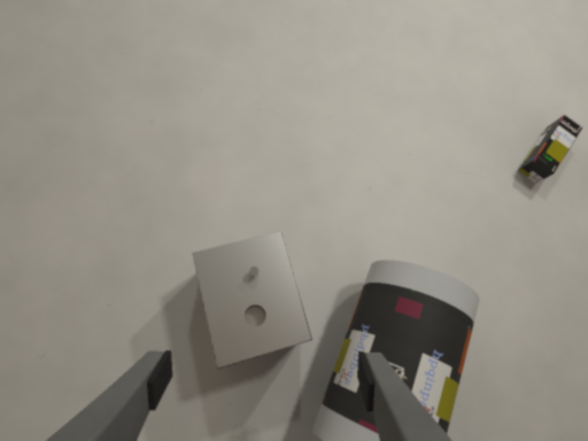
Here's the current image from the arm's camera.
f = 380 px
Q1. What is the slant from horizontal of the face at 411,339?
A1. 15°.

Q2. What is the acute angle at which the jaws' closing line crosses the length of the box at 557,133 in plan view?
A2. 51°.

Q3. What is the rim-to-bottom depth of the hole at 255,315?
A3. 10 millimetres.

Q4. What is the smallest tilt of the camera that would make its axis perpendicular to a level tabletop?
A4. 19°.

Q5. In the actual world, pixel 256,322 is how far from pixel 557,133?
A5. 285 millimetres.

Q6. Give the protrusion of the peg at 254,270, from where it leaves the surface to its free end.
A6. 8 millimetres.

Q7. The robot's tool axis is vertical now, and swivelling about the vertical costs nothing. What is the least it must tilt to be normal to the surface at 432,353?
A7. 5°.

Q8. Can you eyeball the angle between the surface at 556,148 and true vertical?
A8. 90°.

